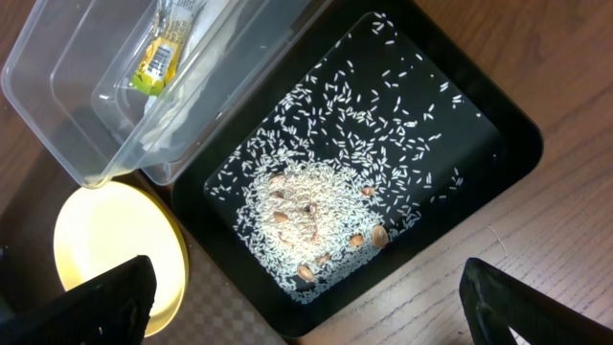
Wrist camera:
Question: Left or right: where is the yellow plate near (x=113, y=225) relative to the jaws?
Answer: left

Question: On which side, left or right, of the fingers is the black tray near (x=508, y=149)?
Answer: right

Question: The black tray — depth in centimetres? Leave out the unit.
Answer: 24.7

Question: How far ahead along the tool axis is the yellow plate from the TCP in centimetres? Leave out the unit.
Answer: 23.3

